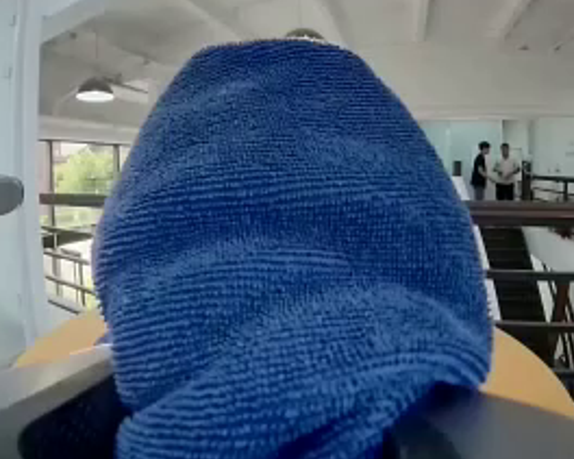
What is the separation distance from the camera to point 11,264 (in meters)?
1.52

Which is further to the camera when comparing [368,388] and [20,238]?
[20,238]

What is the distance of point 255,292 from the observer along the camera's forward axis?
0.07m

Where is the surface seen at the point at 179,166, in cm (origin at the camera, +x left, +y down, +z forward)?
(2.4, -1.4, 7.1)

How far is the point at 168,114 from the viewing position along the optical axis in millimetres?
80

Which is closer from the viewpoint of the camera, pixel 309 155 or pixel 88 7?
pixel 309 155

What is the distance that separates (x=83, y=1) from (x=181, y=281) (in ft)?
7.04

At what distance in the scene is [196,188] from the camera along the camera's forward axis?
0.07 m

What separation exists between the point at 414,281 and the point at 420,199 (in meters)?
0.02

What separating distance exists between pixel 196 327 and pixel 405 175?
6.1 centimetres

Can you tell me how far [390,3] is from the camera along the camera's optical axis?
3751 mm

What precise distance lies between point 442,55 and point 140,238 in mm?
5900

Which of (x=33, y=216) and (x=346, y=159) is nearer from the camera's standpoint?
(x=346, y=159)

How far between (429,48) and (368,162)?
5.87 metres

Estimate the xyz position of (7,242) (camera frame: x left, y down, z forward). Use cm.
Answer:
(158.1, 12.4, 147.9)

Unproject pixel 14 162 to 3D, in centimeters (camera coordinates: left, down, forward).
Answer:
(154.6, -35.5, 145.1)

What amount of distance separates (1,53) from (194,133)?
2166 mm

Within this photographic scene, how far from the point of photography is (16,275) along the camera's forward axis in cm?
155.3

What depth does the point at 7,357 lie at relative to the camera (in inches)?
60.33

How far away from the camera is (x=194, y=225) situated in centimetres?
6.9

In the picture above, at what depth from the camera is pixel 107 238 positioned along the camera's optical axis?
67mm
